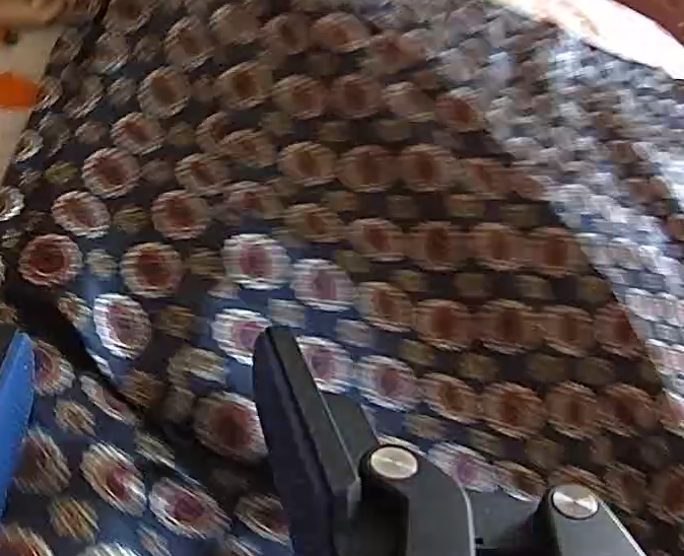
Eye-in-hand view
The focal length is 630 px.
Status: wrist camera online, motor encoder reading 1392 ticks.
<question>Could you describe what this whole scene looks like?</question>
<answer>A dark blue fabric covered in rows of roundish reddish motifs with pale edges fills most of the view, partly in shadow and partly brightly lit. Black gripper parts with silver round fasteners reach in from the bottom, and bits of blue and orange show at the left edge. The picture is somewhat blurry.</answer>
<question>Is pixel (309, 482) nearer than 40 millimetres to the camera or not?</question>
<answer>no</answer>
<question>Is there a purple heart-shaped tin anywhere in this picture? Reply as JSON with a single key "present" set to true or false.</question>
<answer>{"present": false}</answer>
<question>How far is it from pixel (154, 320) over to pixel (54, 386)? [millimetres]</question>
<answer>28</answer>
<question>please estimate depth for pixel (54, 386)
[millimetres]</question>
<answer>117</answer>
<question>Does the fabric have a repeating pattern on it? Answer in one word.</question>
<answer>Yes</answer>
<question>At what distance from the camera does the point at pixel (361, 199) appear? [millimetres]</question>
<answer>186</answer>
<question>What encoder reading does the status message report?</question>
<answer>The motor encoder reading is 1392 ticks.</answer>
